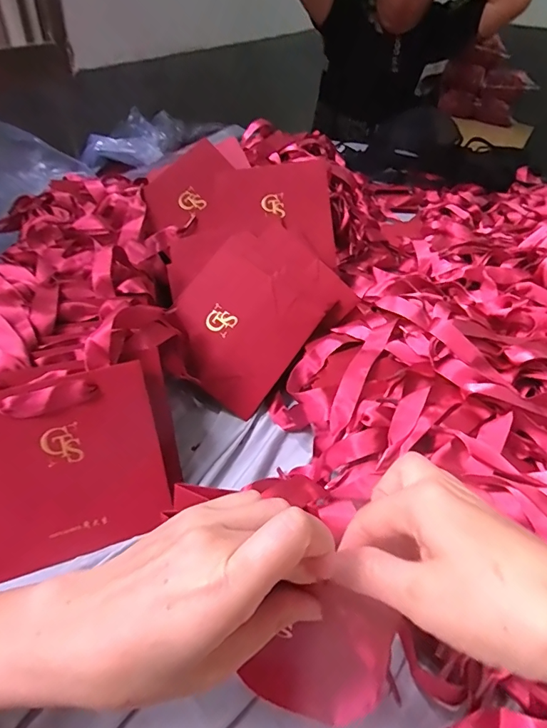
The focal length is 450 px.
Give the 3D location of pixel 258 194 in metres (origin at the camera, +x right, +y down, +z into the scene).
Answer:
(-0.018, -0.213, 0.552)

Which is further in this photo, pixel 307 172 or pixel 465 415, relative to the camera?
pixel 307 172

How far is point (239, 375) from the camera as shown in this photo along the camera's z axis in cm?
46.9

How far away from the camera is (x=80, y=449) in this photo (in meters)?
0.359

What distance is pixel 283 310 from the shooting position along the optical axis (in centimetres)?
46.8

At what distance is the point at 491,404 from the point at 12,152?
30.09 inches

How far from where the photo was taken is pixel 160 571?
0.191 metres

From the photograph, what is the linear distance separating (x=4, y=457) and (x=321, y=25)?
1380 millimetres

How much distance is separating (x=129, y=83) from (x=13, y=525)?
100.5cm

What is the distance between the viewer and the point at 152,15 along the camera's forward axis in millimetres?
1061

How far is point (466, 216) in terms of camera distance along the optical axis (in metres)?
0.725

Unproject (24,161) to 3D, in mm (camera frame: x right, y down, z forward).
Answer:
(-404, -330, 722)

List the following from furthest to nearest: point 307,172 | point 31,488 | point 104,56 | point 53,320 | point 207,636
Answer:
point 104,56
point 307,172
point 53,320
point 31,488
point 207,636

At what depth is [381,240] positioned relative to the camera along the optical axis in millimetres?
732

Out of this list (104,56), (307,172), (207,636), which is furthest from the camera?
(104,56)

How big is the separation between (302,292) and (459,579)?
0.343 m

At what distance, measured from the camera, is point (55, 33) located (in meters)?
0.847

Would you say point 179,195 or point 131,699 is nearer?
point 131,699

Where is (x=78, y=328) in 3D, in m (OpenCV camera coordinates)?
(-0.179, -0.034, 0.417)

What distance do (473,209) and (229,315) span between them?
1.708 feet

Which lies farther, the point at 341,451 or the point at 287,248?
the point at 287,248

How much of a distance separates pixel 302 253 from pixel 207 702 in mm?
418

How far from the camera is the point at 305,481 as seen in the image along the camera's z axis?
0.277 meters
